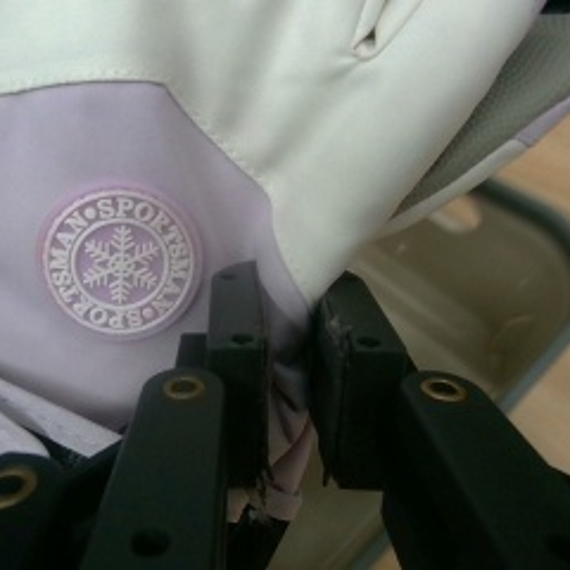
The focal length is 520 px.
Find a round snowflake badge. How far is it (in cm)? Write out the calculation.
Pixel: (119, 262)
Opposite edges: (41, 262), (195, 262)
Apparent size = 195 − 41 = 154 px
True size ≈ 2.7 cm
Depth = focal length × true size / apparent size = 520 × 2.7 / 154 = 9.1 cm
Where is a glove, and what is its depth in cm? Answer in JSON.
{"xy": [205, 143], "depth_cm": 8.9}
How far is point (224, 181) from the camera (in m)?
0.091
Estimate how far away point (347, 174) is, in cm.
8.6
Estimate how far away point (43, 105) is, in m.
0.084
